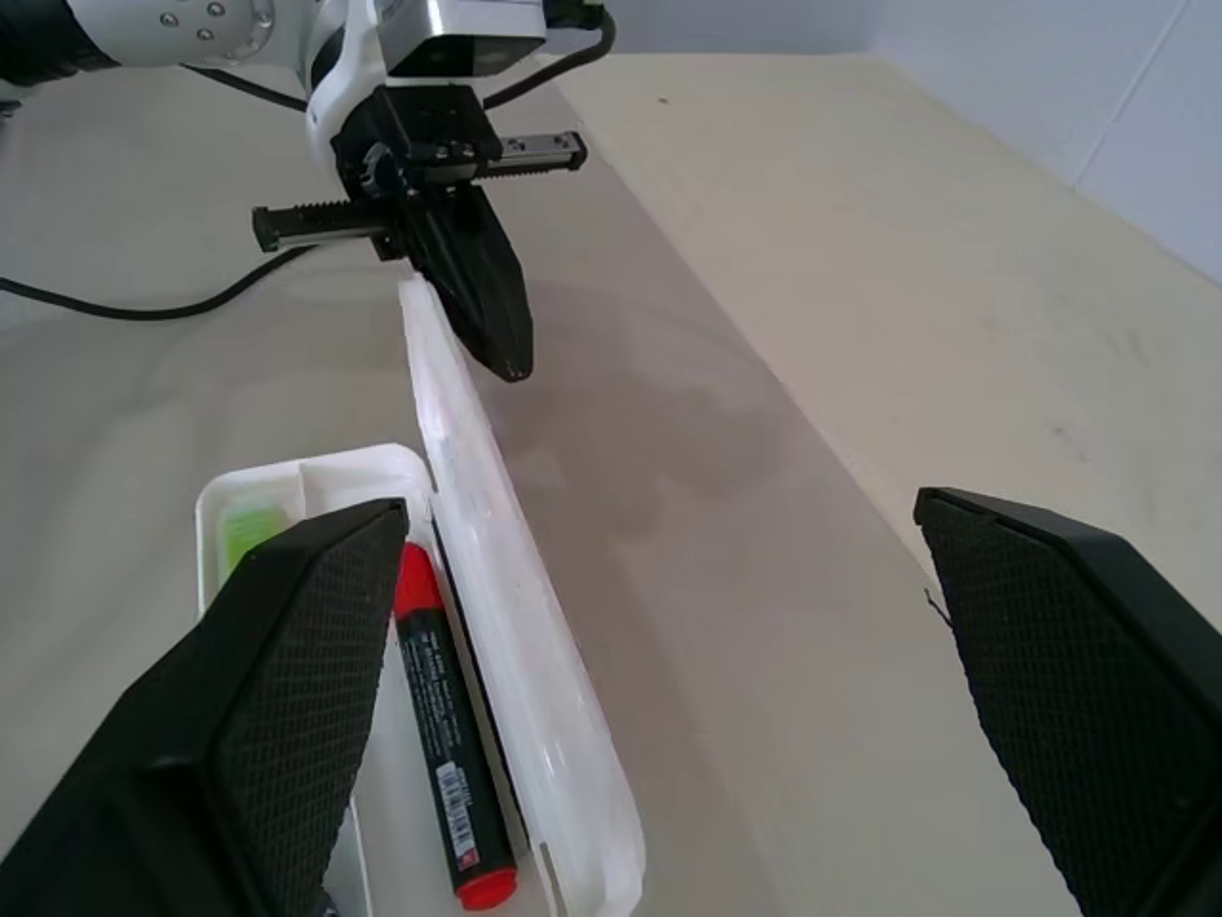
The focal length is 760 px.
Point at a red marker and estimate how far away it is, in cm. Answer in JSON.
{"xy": [482, 864], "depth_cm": 20.3}
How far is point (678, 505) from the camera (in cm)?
32.0
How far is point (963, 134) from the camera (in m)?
0.66
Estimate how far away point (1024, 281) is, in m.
0.49
